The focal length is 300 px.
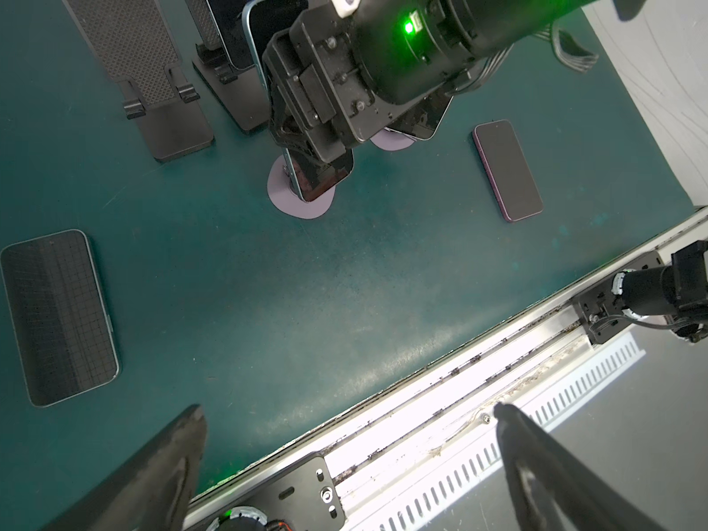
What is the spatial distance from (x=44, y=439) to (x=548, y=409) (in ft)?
1.80

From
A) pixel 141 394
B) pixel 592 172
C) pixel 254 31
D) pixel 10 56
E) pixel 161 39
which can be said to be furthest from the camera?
pixel 592 172

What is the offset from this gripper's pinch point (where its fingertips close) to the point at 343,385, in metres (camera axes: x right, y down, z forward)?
(-0.010, 0.079, 0.247)

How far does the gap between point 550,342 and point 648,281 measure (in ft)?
0.49

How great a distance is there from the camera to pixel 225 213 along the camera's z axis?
0.34 meters

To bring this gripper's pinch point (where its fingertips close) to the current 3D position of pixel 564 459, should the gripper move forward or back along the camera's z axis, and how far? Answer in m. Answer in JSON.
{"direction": "back", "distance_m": 0.023}

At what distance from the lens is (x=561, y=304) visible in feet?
1.44

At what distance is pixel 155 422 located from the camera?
292 mm

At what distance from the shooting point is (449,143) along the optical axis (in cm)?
43.9

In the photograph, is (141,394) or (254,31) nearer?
(254,31)

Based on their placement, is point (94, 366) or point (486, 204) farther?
point (486, 204)

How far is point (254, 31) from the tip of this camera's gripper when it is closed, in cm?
22.6

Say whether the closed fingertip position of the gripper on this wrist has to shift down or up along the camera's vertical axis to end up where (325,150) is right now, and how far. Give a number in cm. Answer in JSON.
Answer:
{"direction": "up", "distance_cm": 11.4}

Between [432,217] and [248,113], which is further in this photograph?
[432,217]

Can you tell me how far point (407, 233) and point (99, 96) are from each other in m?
0.40

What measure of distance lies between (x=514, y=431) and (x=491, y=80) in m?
0.54

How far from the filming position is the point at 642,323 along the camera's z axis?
0.42 metres

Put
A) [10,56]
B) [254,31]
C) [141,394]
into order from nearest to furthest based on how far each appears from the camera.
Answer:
[254,31] → [141,394] → [10,56]

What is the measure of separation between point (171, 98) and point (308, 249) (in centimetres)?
20.4

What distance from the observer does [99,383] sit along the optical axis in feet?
0.92

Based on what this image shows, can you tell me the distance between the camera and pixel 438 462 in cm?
35.0

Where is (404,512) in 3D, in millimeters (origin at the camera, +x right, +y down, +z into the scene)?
(55, 249, 331)

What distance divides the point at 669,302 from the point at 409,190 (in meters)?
0.36

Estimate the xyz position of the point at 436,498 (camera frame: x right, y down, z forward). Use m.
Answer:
(0.092, 0.243, 0.342)

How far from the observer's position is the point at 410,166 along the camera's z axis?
41.6 centimetres

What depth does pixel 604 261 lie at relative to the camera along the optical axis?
47.2 centimetres

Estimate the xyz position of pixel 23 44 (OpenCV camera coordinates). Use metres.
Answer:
(-0.372, -0.232, 0.318)
